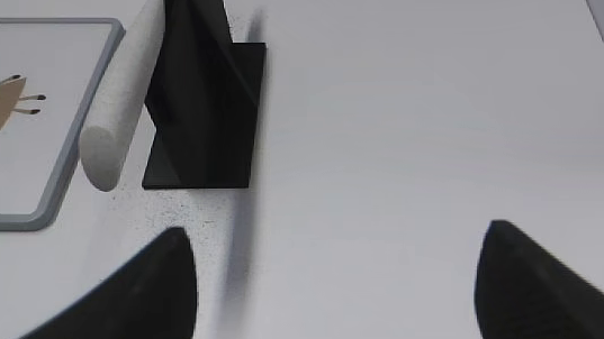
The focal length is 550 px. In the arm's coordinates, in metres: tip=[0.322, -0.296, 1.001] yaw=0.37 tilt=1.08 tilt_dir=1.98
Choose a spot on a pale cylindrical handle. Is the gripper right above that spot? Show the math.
Pale cylindrical handle: pixel (109, 127)
Going straight down, the gripper lands: below the picture
Gap right in the picture ≈ -0.107 m
Gap up in the picture ≈ 0.112 m
Picture right, in the arm's axes = (cos(yaw), sin(yaw)) = (cos(0.37), sin(0.37)) = (0.932, 0.362)
Picture up, in the arm's axes = (-sin(yaw), cos(yaw)) = (-0.362, 0.932)
Move = gap right × picture right + gap up × picture up = -0.107 × (0.932, 0.362) + 0.112 × (-0.362, 0.932) = (-0.140, 0.066) m
Goal = tip + move = (0.322, -0.296) + (-0.140, 0.066) = (0.182, -0.230) m
Length of the move = √((-0.140)² + 0.066²) = 0.155 m
Lined up (within 0.02 m)? 0.155 ≥ 0.02, so no
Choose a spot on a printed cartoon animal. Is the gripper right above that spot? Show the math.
Printed cartoon animal: pixel (7, 93)
Going straight down, the gripper lands: below the picture
Gap right in the picture ≈ -0.279 m
Gap up in the picture ≈ 0.269 m
Picture right, in the arm's axes = (cos(yaw), sin(yaw)) = (cos(0.37), sin(0.37)) = (0.932, 0.362)
Picture up, in the arm's axes = (-sin(yaw), cos(yaw)) = (-0.362, 0.932)
Move = gap right × picture right + gap up × picture up = -0.279 × (0.932, 0.362) + 0.269 × (-0.362, 0.932) = (-0.357, 0.150) m
Goal = tip + move = (0.322, -0.296) + (-0.357, 0.150) = (-0.035, -0.146) m
Length of the move = √((-0.357)² + 0.150²) = 0.387 m
Lined up (within 0.02 m)? 0.387 ≥ 0.02, so no
